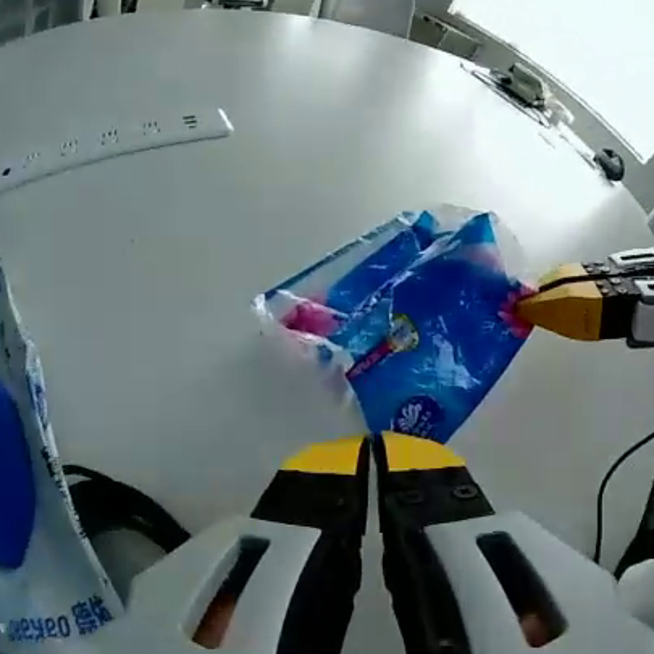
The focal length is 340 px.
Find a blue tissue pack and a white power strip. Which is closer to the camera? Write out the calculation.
Blue tissue pack: pixel (407, 307), depth: about 14.8 cm
White power strip: pixel (146, 138), depth: about 23.8 cm
Depths: 14.8 < 23.8
Answer: blue tissue pack
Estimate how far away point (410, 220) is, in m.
0.196
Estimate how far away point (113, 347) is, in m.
0.145
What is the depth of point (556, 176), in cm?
65.1
